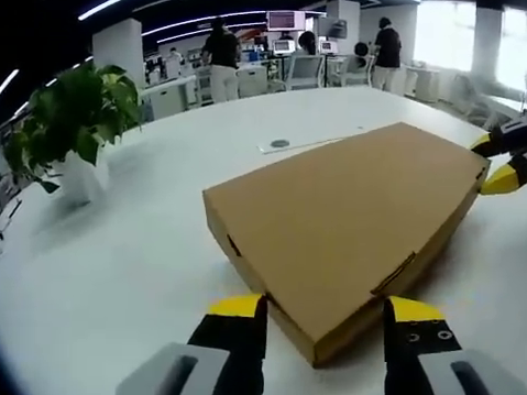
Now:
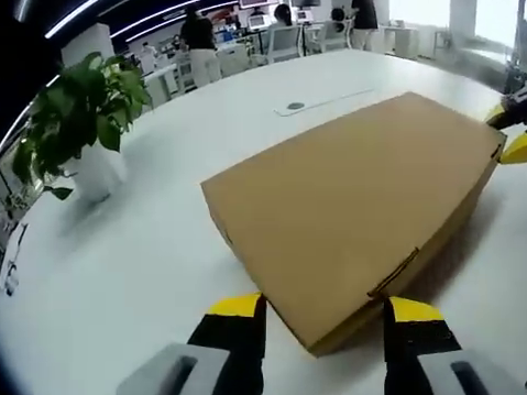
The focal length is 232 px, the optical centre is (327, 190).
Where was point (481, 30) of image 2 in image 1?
[501, 76]
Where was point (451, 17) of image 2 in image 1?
[473, 60]
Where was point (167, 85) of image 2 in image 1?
[187, 95]
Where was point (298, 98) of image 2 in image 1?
[287, 135]
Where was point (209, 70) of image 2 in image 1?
[227, 88]
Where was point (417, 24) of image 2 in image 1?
[439, 67]
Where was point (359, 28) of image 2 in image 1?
[381, 65]
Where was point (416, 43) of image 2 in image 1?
[436, 86]
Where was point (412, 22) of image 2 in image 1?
[434, 64]
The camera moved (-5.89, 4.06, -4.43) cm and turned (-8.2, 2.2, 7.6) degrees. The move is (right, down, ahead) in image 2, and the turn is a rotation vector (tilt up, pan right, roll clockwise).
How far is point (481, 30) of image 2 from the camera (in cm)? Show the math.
In image 1: (501, 76)
Lens distortion: too large to triangulate
Depth by eye ≈ 260.8 cm
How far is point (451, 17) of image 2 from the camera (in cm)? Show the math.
In image 1: (473, 60)
Lens distortion: too large to triangulate
Depth by eye ≈ 289.5 cm
